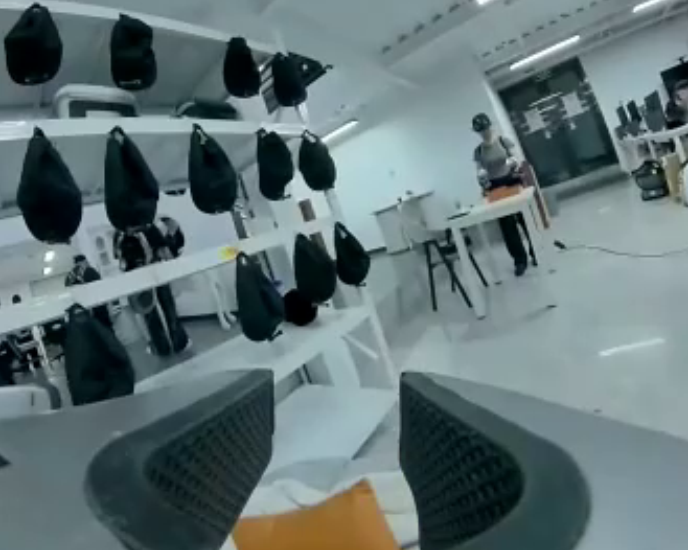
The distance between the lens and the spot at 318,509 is 0.58m.
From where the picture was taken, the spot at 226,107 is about 1.20m away.
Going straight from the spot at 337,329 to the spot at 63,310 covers 0.90m.
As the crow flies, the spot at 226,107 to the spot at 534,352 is 1.97m.
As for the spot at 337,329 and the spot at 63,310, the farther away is the spot at 337,329.
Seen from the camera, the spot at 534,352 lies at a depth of 1.60m.
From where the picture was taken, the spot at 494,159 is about 2.69m away.
